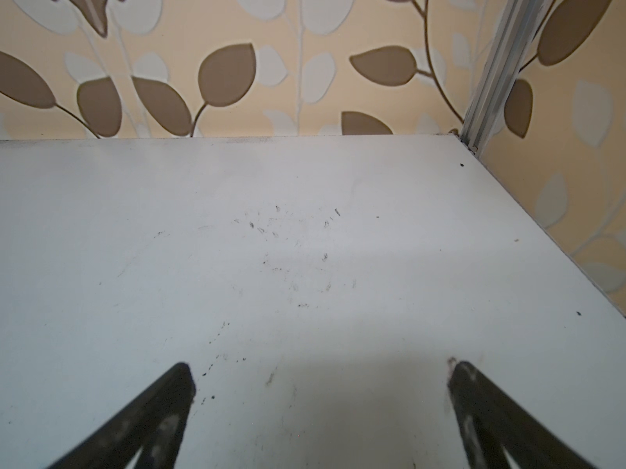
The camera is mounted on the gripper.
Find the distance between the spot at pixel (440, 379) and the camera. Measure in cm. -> 18.2 cm or so.
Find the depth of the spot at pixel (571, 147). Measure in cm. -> Maybe 31.5 cm.
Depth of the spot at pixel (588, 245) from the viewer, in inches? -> Roughly 11.7 in from the viewpoint.
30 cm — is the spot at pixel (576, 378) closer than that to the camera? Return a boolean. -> true
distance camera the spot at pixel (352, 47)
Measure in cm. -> Depth: 40.1 cm.
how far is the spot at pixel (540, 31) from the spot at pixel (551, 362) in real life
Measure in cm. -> Roughly 42.1 cm.
